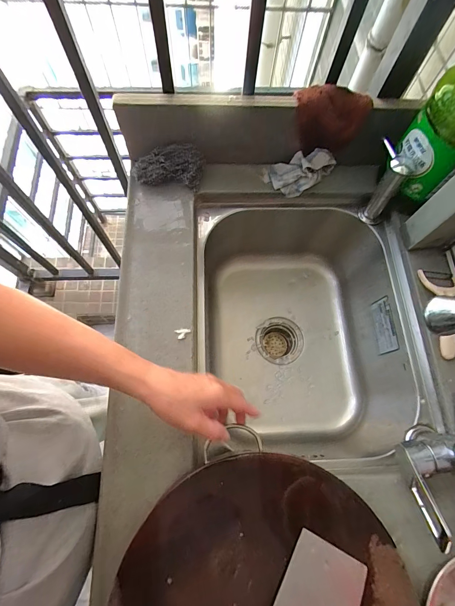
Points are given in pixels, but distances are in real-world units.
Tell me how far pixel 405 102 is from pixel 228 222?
13.99 inches

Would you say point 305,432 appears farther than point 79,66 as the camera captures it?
Yes

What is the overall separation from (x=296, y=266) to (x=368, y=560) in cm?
54.2

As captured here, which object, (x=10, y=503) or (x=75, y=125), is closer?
(x=10, y=503)

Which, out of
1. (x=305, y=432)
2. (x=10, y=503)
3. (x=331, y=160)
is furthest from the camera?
(x=305, y=432)

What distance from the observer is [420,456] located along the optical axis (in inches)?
14.35

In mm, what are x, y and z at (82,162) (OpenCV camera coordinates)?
(-686, -668, 1396)

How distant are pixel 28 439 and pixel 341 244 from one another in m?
0.605

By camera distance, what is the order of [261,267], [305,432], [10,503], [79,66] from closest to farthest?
[10,503]
[79,66]
[305,432]
[261,267]

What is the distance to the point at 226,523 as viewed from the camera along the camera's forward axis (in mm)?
339

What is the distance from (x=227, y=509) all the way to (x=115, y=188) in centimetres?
158.1

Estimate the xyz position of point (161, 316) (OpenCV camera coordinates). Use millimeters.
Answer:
(-103, 21, 457)

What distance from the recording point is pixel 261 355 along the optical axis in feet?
2.185

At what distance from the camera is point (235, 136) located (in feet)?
1.682

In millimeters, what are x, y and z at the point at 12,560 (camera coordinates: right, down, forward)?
(-178, 214, 245)

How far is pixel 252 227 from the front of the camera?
0.642m

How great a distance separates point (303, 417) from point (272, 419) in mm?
63

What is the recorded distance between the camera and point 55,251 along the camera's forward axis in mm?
1265

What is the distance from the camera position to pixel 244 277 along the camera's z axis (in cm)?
69.9

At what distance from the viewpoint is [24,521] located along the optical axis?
261mm

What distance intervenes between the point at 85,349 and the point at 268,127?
44.6 cm

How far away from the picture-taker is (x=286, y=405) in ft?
2.051

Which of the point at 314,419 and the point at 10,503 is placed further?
the point at 314,419
